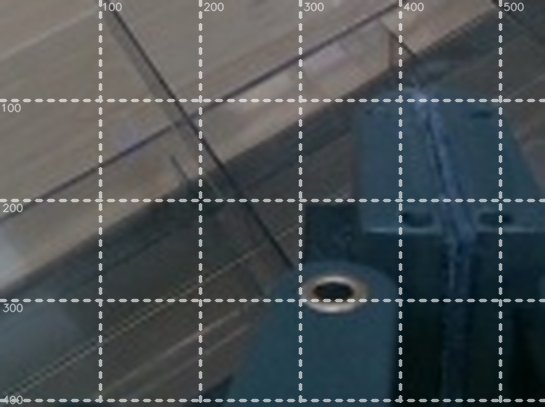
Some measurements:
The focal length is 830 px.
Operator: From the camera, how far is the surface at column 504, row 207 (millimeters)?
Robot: 84 mm.
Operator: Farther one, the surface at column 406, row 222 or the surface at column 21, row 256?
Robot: The surface at column 21, row 256.
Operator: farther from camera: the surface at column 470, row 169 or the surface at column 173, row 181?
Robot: The surface at column 173, row 181.
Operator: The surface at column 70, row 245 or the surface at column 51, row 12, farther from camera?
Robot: The surface at column 70, row 245.
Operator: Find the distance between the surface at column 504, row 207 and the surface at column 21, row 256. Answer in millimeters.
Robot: 170 mm.
